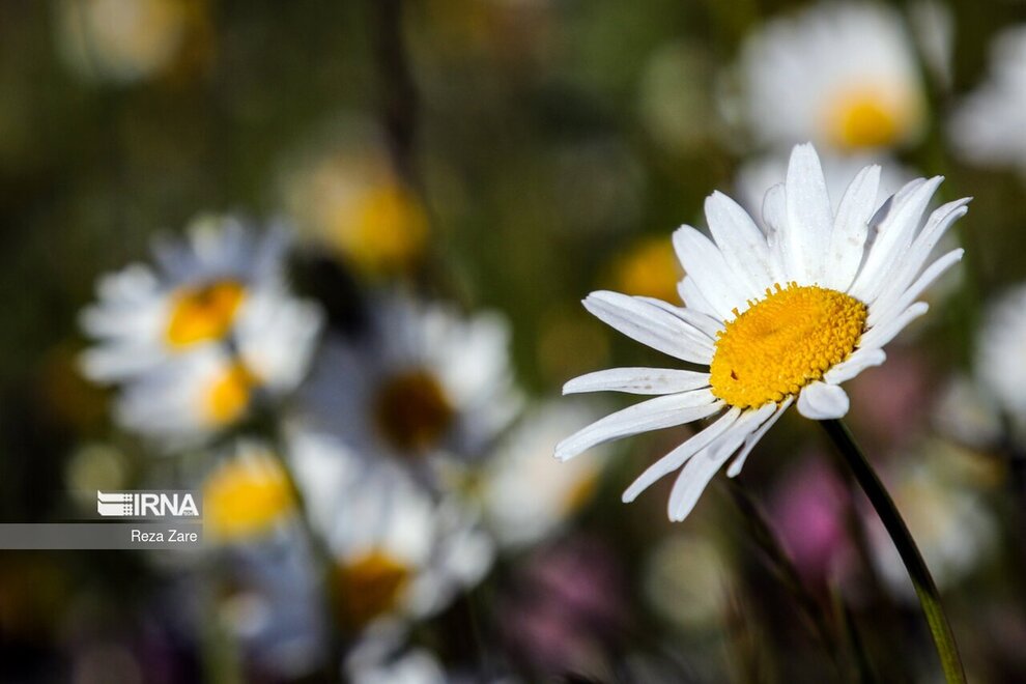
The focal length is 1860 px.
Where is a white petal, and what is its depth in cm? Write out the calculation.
Position in the image: (640, 421)
Endpoints: (556, 448), (715, 398)
Span in pixels = sqrt((715 - 556)**2 + (448 - 398)**2) = 167 px
True span ~ 1.5 cm
Depth = focal length * true span / span in pixels = 1860 * 1.5 / 167 = 16.7 cm
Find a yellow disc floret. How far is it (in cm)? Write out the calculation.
Position in the image: (784, 343)
Endpoints: (713, 387), (860, 302)
Span in pixels = sqrt((860 - 713)**2 + (387 - 302)**2) = 170 px
True span ~ 1.5 cm
Depth = focal length * true span / span in pixels = 1860 * 1.5 / 170 = 16.4 cm
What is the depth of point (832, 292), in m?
0.170
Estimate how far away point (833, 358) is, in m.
0.162
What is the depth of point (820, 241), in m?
0.173
